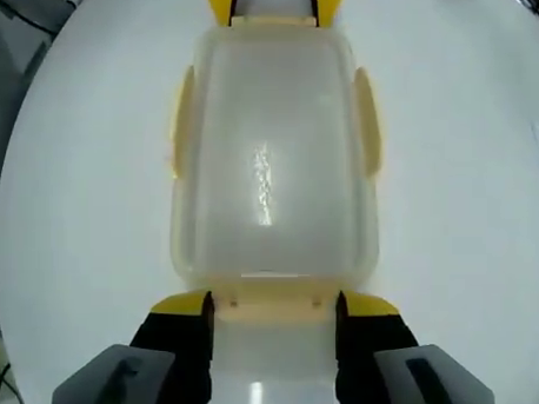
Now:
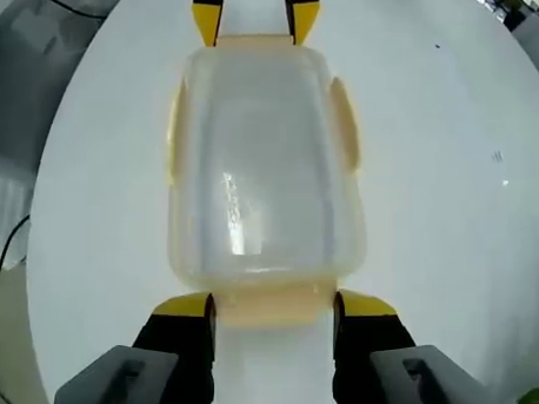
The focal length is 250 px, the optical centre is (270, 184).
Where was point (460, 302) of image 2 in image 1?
out of view
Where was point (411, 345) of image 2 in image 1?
on the gripper
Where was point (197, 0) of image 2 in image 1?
moved
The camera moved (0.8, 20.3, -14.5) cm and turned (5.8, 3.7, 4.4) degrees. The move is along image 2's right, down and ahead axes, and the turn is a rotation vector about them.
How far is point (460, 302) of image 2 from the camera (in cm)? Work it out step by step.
Match in image 1: out of view, so can't triangulate
Depth: about 17.7 cm
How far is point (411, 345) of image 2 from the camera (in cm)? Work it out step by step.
Match in image 1: it moves with the camera, so can't triangulate
Depth: about 5.9 cm
